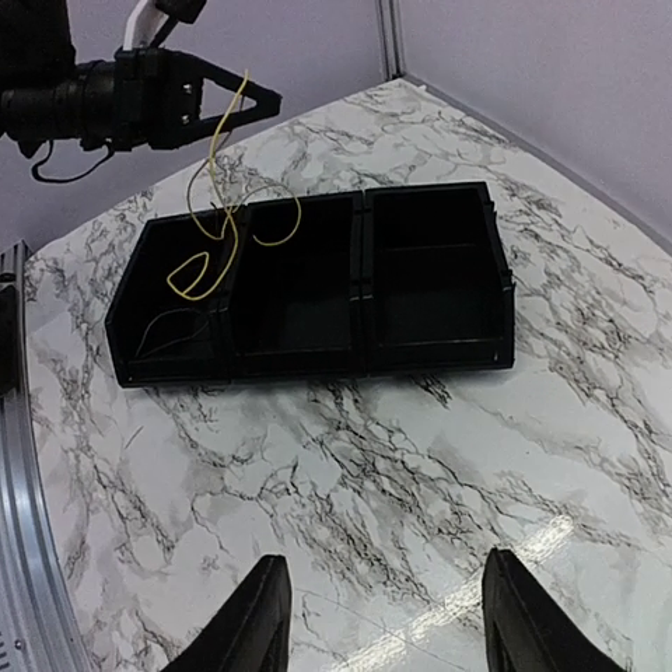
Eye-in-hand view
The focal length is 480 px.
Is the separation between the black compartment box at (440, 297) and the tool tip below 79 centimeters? Yep.
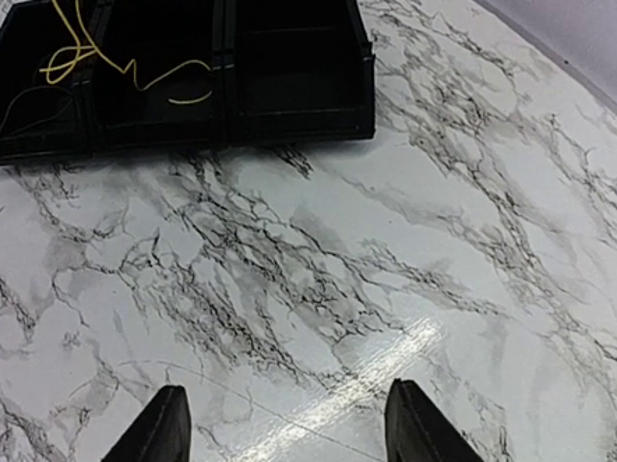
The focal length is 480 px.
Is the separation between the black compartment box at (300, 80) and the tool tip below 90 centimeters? Yep.
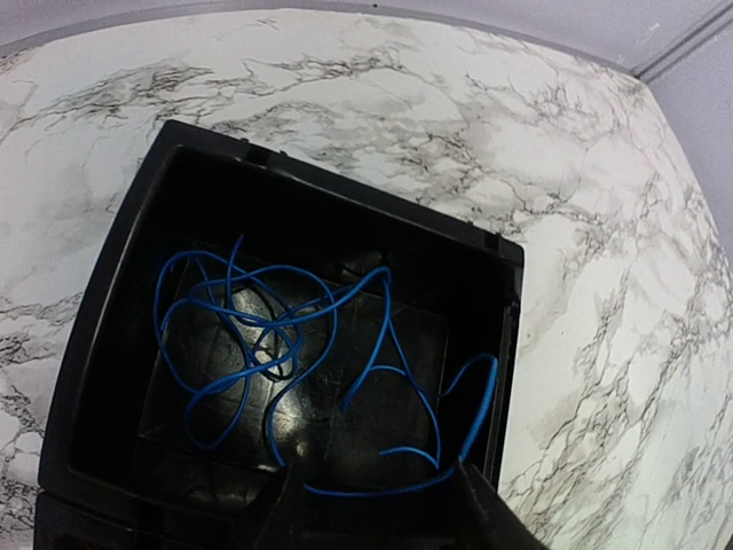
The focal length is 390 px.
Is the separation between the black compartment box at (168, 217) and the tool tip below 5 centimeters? Nope.
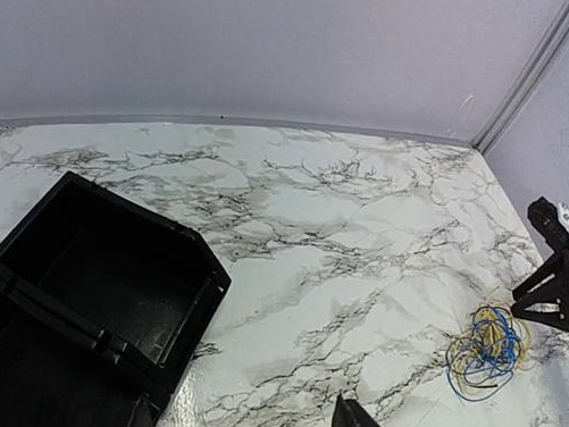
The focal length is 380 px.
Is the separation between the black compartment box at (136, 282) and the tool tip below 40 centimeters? Yep.
